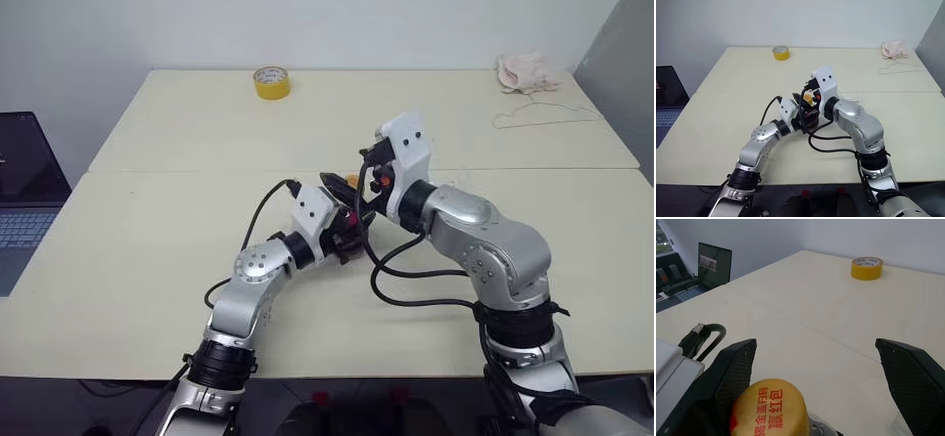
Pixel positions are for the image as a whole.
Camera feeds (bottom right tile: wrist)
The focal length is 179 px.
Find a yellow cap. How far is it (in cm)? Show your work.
Location: (769, 409)
Edge pixels: (732, 407), (806, 407)
Apparent size = 806 − 732 = 74 px
Real size ≈ 2.8 cm
Depth = focal length × real size ÷ apparent size = 179 × 2.8 ÷ 74 = 6.8 cm
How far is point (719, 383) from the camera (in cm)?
6.1
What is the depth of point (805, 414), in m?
0.07
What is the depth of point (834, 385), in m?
0.26
